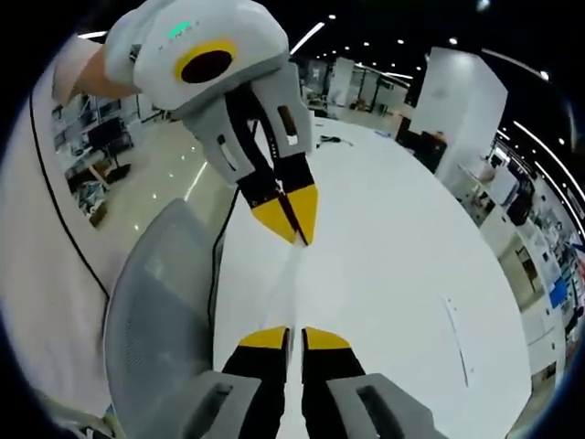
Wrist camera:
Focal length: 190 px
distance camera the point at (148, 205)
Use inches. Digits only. 74.1
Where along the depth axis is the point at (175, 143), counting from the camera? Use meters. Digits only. 3.084
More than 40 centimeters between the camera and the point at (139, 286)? no
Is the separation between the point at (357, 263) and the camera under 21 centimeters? no
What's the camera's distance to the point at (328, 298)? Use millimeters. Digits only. 384
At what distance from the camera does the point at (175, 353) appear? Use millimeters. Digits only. 221
